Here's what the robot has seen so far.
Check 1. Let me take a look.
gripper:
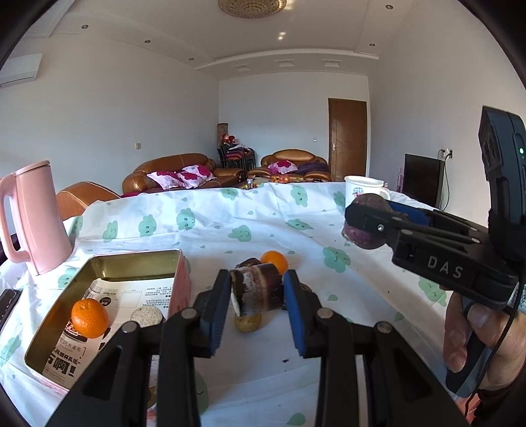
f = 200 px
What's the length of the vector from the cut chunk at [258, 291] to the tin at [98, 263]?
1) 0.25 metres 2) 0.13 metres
1) 0.25 metres
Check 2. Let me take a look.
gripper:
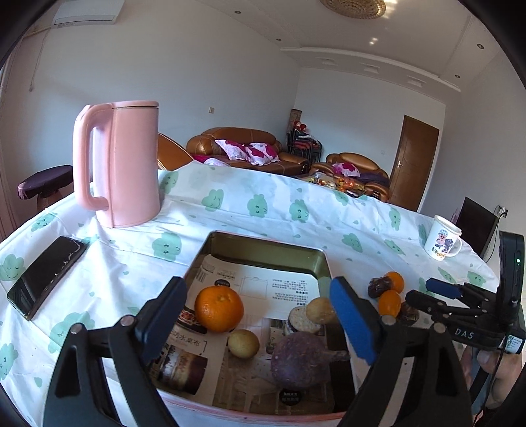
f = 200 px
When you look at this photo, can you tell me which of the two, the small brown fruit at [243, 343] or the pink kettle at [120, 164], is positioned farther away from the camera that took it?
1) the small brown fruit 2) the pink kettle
2) the pink kettle
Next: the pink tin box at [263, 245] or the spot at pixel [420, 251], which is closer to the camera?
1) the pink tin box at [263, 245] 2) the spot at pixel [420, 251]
1) the pink tin box at [263, 245]
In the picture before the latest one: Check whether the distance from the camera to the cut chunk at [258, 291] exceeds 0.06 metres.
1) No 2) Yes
2) Yes
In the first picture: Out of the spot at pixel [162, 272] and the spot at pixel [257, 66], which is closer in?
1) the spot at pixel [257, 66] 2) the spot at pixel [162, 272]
2) the spot at pixel [162, 272]
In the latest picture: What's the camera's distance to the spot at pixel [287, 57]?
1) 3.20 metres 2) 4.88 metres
1) 3.20 metres
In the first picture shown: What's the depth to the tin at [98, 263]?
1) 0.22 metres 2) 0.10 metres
1) 0.22 metres
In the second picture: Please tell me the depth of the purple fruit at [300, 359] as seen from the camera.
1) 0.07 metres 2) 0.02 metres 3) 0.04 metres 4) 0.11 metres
4) 0.11 metres
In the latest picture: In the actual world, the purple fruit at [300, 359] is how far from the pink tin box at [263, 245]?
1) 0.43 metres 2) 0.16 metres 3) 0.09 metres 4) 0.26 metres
2) 0.16 metres
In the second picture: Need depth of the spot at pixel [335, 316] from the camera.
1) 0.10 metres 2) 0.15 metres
2) 0.15 metres
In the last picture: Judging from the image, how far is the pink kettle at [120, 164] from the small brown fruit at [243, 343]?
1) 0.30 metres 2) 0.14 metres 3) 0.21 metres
1) 0.30 metres
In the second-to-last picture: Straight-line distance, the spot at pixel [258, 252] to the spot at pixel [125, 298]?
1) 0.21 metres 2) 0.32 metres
1) 0.21 metres
